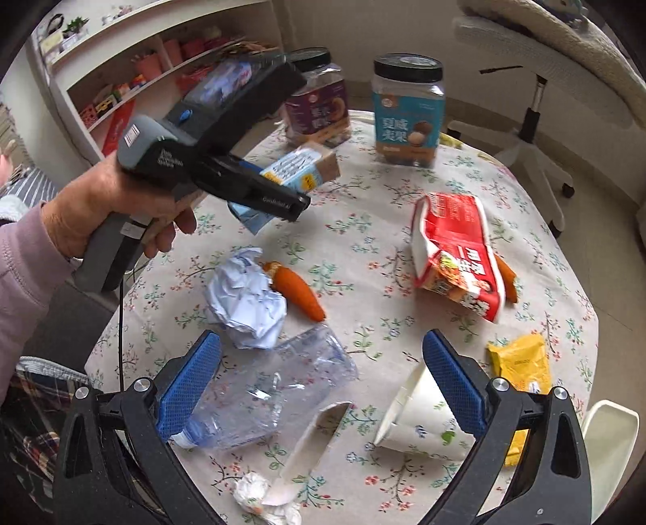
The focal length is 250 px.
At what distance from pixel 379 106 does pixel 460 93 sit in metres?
0.96

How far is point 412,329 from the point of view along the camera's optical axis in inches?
8.70

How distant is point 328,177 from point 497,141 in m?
0.75

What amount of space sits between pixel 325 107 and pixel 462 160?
0.23 m

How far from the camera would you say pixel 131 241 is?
0.14 metres

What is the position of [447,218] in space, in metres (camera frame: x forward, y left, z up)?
(0.229, -0.127, 0.046)

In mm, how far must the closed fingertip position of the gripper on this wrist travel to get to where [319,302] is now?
122

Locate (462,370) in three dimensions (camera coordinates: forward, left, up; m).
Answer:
(0.077, -0.052, -0.040)

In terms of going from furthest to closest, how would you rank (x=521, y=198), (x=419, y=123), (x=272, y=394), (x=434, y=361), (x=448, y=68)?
(x=448, y=68)
(x=521, y=198)
(x=419, y=123)
(x=272, y=394)
(x=434, y=361)

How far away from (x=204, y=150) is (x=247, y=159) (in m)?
0.32

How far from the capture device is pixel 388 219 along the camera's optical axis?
291mm

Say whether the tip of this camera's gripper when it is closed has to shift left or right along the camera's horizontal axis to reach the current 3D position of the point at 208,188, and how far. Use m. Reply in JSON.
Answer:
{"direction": "left", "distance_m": 0.069}

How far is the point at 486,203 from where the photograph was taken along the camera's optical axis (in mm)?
276

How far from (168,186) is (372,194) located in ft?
0.83

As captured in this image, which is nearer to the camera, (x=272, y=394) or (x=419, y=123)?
(x=272, y=394)

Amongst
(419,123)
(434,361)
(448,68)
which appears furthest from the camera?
(448,68)

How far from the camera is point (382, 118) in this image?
0.928ft

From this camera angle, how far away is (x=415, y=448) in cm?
13.5

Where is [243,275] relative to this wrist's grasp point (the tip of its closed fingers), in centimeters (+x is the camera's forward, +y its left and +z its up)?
(4.9, 6.0, 2.8)

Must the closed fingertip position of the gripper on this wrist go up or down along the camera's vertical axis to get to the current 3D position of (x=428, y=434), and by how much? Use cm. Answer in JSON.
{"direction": "down", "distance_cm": 8.2}

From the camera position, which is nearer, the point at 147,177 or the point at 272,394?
the point at 147,177

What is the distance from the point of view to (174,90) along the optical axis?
863 millimetres

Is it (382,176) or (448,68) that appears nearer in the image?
(382,176)

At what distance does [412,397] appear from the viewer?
14.2cm

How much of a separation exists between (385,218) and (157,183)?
9.73 inches

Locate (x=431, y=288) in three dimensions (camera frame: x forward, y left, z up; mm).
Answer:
(195, -91, -20)

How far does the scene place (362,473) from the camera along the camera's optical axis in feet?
0.51
